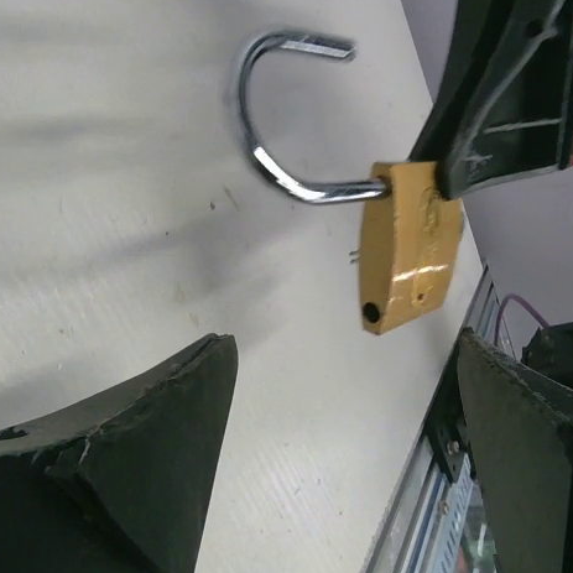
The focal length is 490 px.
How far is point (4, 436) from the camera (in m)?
0.071
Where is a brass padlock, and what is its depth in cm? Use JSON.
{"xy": [411, 228], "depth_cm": 18.4}
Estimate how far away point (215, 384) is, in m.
0.128
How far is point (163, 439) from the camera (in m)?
0.094
